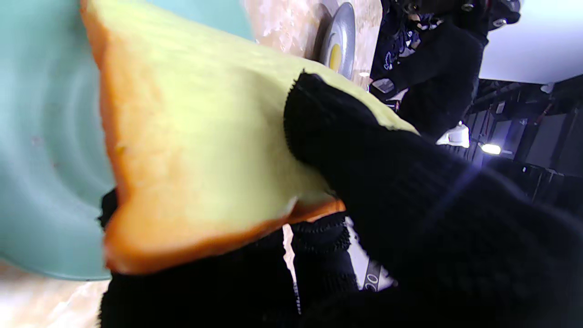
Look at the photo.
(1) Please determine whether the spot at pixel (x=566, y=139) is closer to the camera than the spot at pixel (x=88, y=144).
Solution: no
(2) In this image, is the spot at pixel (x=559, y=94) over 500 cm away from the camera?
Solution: no
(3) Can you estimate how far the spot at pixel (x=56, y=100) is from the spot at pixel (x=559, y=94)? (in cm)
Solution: approximately 338 cm
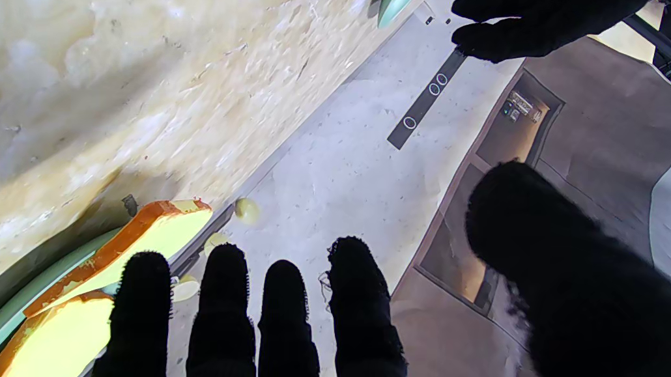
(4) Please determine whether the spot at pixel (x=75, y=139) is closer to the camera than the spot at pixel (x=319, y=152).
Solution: yes
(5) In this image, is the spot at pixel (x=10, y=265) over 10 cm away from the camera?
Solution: yes
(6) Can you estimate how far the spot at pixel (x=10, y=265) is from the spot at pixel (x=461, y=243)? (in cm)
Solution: approximately 68 cm
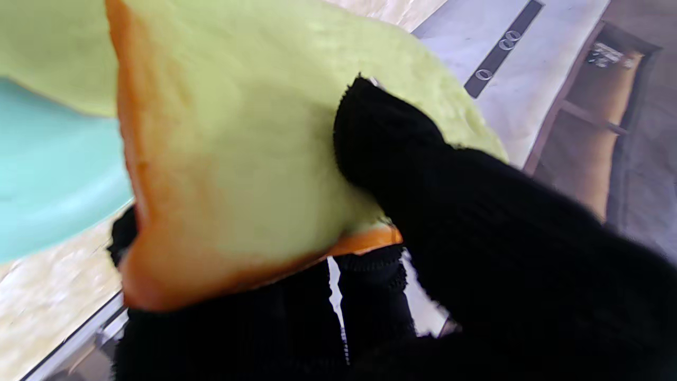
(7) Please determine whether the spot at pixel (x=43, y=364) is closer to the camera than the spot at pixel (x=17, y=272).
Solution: no
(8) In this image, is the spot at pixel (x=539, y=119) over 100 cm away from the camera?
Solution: no
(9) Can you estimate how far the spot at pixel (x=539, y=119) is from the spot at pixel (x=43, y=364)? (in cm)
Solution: approximately 81 cm
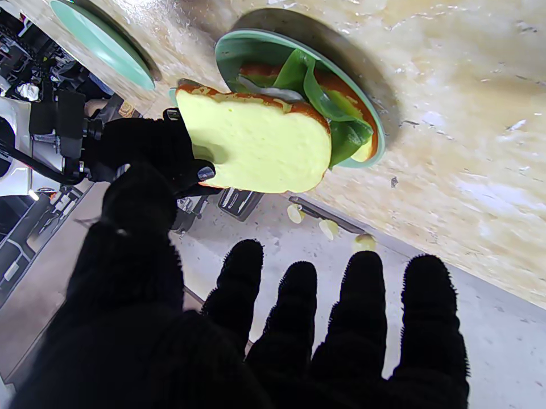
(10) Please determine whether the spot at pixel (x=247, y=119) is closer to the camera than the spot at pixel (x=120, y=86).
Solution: yes
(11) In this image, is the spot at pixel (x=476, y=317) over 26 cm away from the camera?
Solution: yes
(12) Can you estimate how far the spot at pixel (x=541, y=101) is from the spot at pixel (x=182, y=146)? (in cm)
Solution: approximately 29 cm
